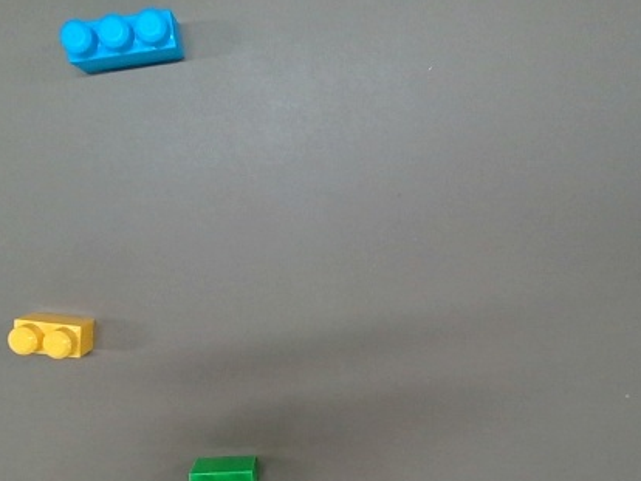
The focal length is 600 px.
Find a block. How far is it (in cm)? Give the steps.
Location: (143, 39)
Endpoints: (63, 49), (180, 32)
Size in pixels = sqrt((180 - 63)^2 + (49 - 32)^2) = 118 px
True size ≈ 9.9 cm
Depth = focal length * true size / size in pixels = 600 * 9.9 / 118 = 50.3 cm
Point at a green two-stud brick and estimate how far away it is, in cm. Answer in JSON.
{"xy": [229, 477], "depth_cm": 58.7}
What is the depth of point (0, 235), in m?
0.578
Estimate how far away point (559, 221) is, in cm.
58.0
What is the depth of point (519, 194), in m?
0.575
